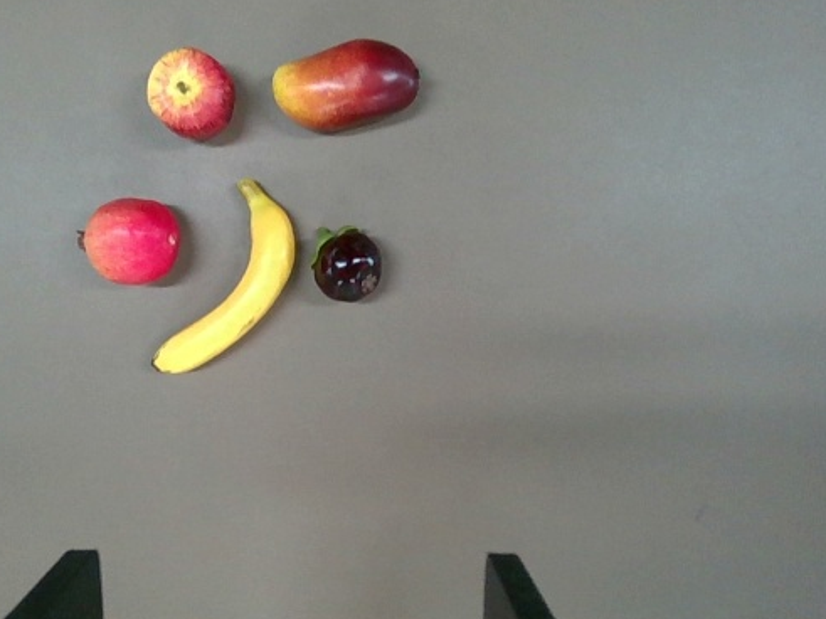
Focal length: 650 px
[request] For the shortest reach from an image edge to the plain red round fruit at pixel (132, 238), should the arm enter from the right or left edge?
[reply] Left
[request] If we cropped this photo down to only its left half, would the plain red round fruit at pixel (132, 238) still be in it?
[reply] Yes
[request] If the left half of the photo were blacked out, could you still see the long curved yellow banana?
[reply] No
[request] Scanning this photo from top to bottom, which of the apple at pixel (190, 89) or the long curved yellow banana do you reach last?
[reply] The long curved yellow banana
